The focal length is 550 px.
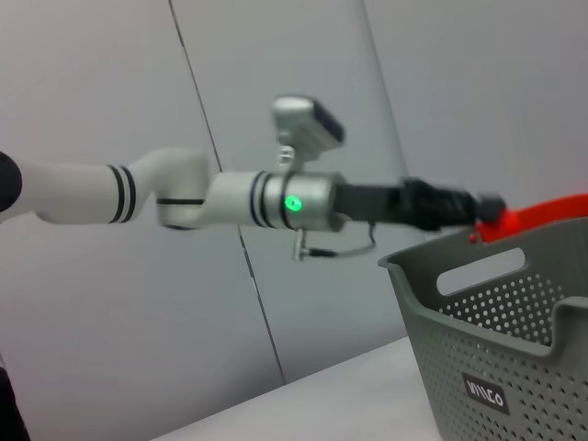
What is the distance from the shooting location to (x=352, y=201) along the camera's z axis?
55.0cm

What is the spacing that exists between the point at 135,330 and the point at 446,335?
22.54 inches

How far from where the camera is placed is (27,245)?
855 millimetres

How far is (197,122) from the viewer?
89.3 centimetres

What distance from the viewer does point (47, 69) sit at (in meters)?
0.855

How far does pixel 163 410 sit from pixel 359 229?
0.432 meters

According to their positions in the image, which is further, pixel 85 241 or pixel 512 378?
pixel 85 241

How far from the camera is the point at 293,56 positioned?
915 mm

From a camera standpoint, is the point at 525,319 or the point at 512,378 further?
the point at 525,319

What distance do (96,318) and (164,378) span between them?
144 mm

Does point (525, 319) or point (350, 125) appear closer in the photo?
point (525, 319)

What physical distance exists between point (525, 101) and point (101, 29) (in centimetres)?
62.6

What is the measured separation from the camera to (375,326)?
951 millimetres

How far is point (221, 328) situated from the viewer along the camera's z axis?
0.908 metres

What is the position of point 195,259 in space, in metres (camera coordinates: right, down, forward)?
(-0.168, 0.060, 0.898)

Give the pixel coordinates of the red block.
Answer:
(507, 225)

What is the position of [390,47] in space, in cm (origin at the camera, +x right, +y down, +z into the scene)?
(14.4, -27.7, 88.4)

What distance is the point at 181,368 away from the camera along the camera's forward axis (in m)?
0.898

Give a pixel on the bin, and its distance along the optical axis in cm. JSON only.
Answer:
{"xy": [496, 363], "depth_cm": 40.2}
